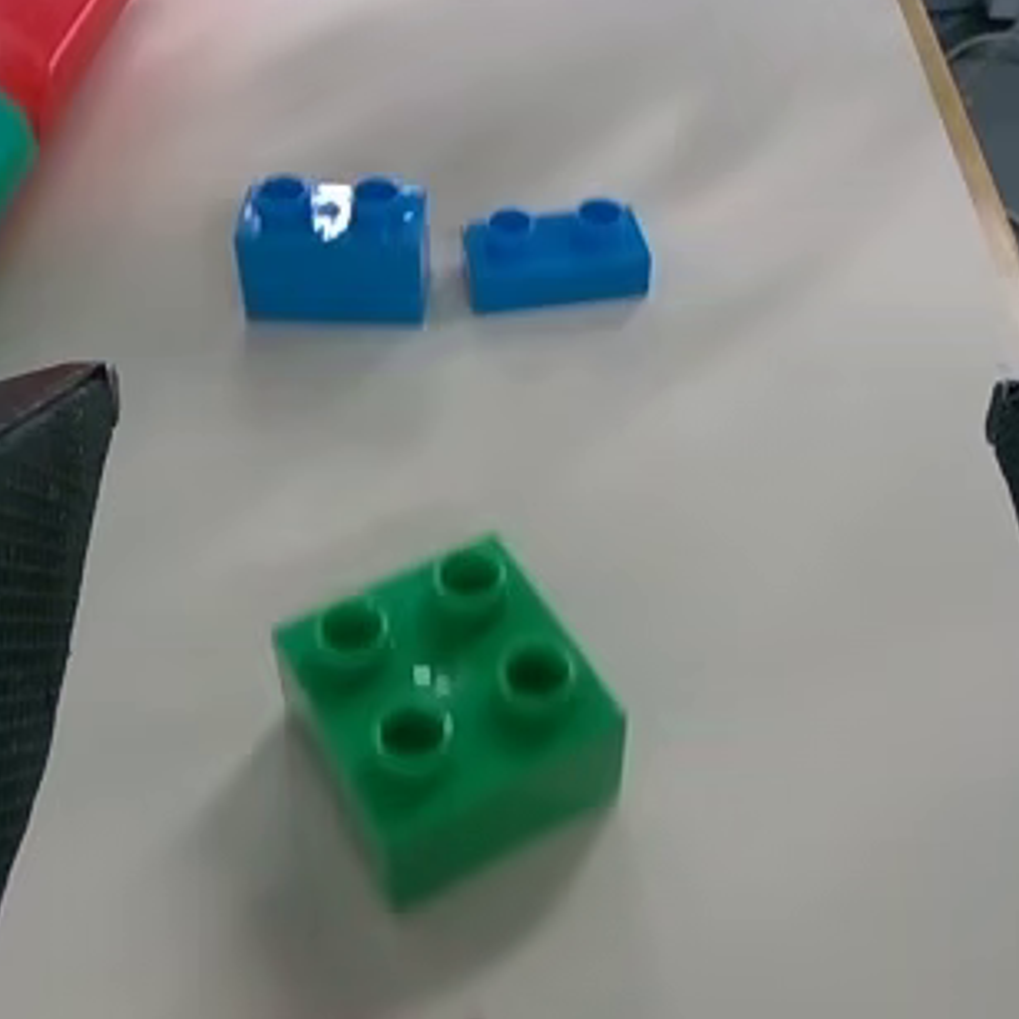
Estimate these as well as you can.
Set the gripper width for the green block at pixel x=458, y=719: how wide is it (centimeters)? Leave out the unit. 3
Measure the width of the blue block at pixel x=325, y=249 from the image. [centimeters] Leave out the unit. 3
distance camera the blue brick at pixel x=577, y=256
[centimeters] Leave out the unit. 24
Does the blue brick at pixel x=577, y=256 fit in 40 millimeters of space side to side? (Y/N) Y.
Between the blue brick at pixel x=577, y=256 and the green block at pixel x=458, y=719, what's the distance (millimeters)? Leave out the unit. 102
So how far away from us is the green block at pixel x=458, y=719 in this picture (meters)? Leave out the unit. 0.16
